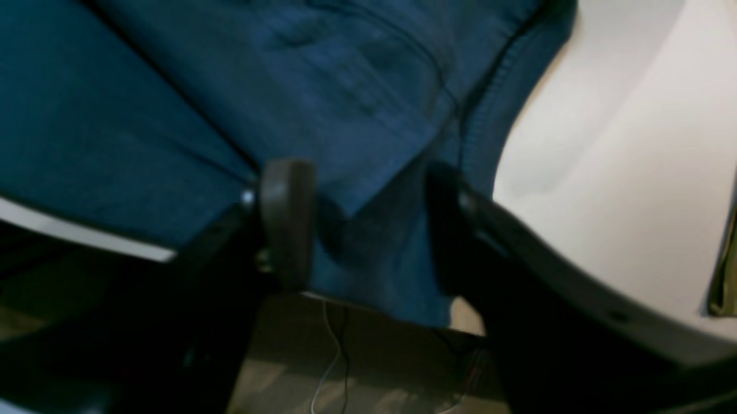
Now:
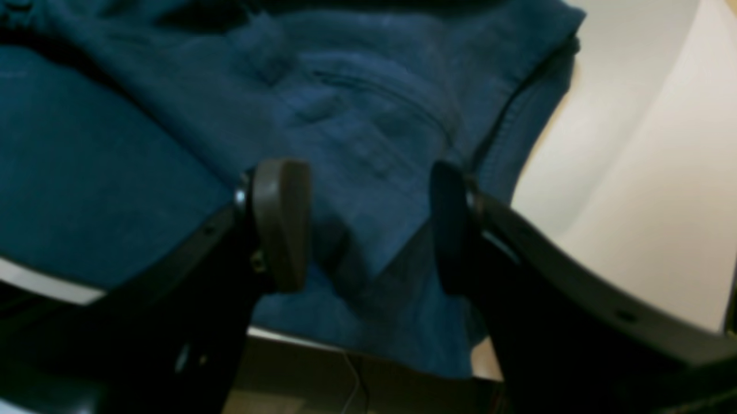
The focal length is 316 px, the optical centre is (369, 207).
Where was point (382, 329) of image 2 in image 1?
[361, 275]
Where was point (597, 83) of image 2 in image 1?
[598, 38]
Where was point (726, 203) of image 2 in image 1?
[712, 175]
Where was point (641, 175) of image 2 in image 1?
[632, 139]
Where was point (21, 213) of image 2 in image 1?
out of view
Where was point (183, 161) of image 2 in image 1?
[151, 83]
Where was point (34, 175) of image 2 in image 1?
out of view
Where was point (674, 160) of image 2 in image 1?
[667, 127]
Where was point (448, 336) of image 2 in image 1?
[428, 285]
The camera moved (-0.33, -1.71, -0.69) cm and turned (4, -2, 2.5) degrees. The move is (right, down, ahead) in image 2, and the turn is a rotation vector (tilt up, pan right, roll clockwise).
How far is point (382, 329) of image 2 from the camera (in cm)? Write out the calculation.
In image 1: (361, 275)
Lens distortion: small
Without the rotation = (361, 275) rotated by (-4, 2, -2.5) degrees = (376, 299)
Parallax in y = 299 - 329 = -30 px
Pixels from centre = 299 - 207 = 92 px
Depth = (focal length * move down - pixels from centre * move ahead) / parallax = (316 * (-1.71) - 92 * (-0.69)) / (-30) = (-540.36 - (-63.48)) / (-30) = -476.88 / (-30) = 15.9 cm
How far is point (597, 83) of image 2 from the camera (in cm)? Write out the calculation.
In image 1: (598, 38)
Lens distortion: small
Without the rotation = (598, 38) rotated by (-4, 2, -2.5) degrees = (600, 52)
Parallax in y = 52 - 83 = -31 px
Pixels from centre = 52 - 207 = -155 px
Depth = (focal length * move down - pixels from centre * move ahead) / parallax = (316 * (-1.71) - (-155) * (-0.69)) / (-31) = (-540.36 - 106.95) / (-31) = -647.31 / (-31) = 20.9 cm
